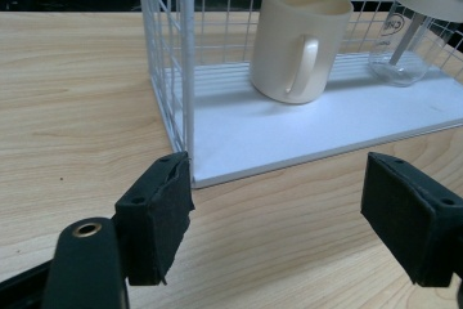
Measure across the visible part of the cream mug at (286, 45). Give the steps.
Real size ≈ 7.6 cm
Endpoints: (254, 39), (335, 55)
Size in pixels = √((335 − 254)² + (55 − 39)²) = 83 px
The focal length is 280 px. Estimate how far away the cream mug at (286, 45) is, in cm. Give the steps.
Distance from the camera = focal length × real size ÷ size in pixels = 280 × 7.6 ÷ 83 = 25.6 cm
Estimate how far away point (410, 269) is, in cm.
7.4
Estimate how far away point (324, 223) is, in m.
0.219
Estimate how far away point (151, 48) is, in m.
0.265
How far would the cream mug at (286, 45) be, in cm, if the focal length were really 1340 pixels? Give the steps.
Distance from the camera = focal length × real size ÷ size in pixels = 1340 × 7.6 ÷ 83 = 122.7 cm
